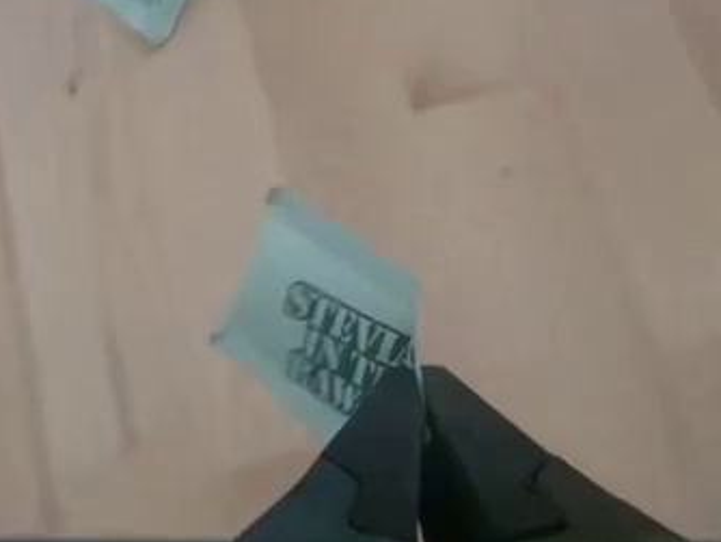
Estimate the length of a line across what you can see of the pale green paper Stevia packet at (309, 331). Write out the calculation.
Actual size ~ 2.7 cm
Edges: (271, 387), (366, 248)
Apparent size = sqrt((366 - 271)**2 + (387 - 248)**2) = 168 px
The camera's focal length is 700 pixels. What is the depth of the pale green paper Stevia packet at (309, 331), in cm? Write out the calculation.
Depth = focal length * actual size / apparent size = 700 * 2.7 / 168 = 11.3 cm
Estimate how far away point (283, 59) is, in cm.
25.7
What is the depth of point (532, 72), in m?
0.246
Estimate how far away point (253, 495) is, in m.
0.217
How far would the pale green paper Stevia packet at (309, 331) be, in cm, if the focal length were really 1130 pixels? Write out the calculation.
Depth = focal length * actual size / apparent size = 1130 * 2.7 / 168 = 18.2 cm
